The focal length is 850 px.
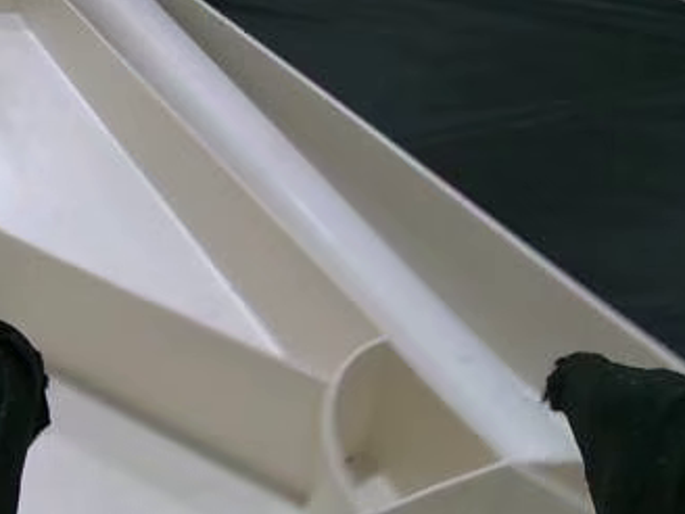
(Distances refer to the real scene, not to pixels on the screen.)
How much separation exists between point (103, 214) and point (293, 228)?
0.238 feet

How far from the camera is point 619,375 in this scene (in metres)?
0.096

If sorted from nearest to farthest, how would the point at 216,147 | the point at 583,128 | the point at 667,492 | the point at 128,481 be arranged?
the point at 667,492, the point at 128,481, the point at 216,147, the point at 583,128

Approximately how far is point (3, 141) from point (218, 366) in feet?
0.511

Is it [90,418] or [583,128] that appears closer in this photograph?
[90,418]

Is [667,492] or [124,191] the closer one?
[667,492]

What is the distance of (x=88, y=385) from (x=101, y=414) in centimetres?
1.0

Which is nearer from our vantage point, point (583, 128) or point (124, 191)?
point (124, 191)

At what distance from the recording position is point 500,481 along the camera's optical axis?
157mm

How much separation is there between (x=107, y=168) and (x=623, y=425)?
23.1 cm

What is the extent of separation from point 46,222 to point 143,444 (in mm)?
99

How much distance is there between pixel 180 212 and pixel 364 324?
0.296ft

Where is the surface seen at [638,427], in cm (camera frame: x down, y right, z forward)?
(1.7, 2.9, 8.9)

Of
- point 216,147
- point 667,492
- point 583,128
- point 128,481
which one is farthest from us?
point 583,128

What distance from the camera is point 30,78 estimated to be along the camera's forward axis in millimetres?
335

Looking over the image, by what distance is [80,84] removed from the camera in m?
0.329

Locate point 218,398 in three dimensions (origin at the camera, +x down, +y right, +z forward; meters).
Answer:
(0.031, -0.027, 0.188)

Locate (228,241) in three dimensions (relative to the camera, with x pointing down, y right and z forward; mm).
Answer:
(-4, -33, 248)

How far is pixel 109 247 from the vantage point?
9.94 inches

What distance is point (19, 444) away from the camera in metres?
0.094

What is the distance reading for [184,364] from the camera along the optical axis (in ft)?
0.620

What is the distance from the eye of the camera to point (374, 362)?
0.195 m

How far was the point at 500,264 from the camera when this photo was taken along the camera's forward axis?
0.227 metres
